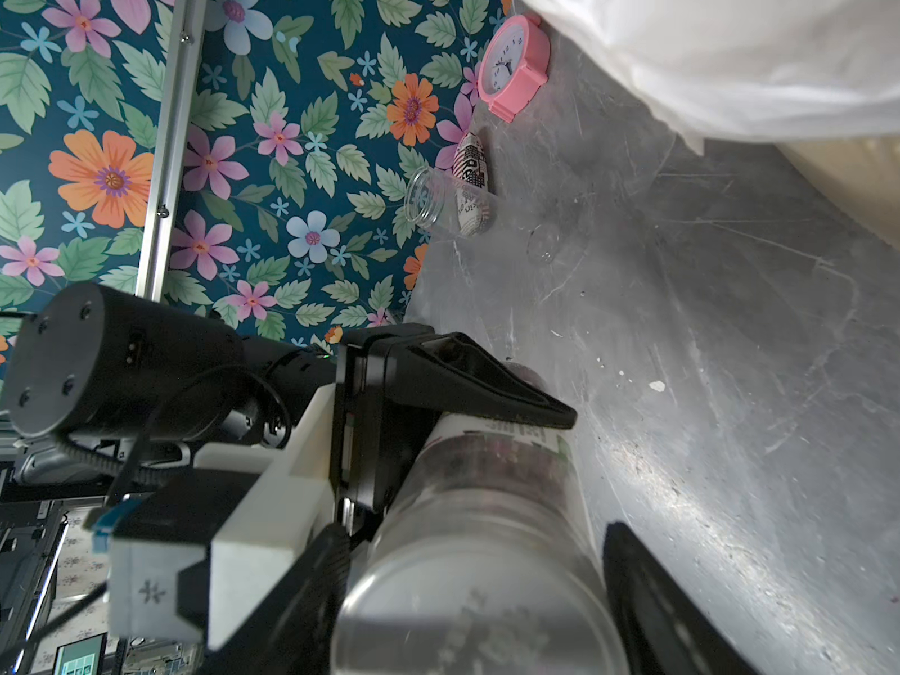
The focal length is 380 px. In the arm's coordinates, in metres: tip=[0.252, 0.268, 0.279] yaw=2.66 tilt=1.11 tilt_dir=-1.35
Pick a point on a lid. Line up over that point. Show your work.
Lid: pixel (419, 626)
Spot straight below the gripper: (785, 488)
Error right in the picture ~ 0.008 m, ignoring height (the point only appears left of the landing spot because of the viewpoint)
Error up in the picture ~ -0.011 m
Picture right, in the arm's axes = (cos(yaw), sin(yaw)) = (cos(2.66), sin(2.66)) = (-0.886, 0.463)
Picture up, in the arm's axes = (-sin(yaw), cos(yaw)) = (-0.463, -0.886)
Move = error right * picture right + error up * picture up = 0.008 * (-0.886, 0.463) + (-0.011) * (-0.463, -0.886) = (-0.002, 0.013) m
New position = tip + move = (0.252, 0.268) + (-0.002, 0.013) = (0.250, 0.281) m
Length of the move = sqrt((-0.002)**2 + 0.013**2) = 0.013 m
Lined up before the move (within 0.02 m)? 0.013 < 0.02, so yes
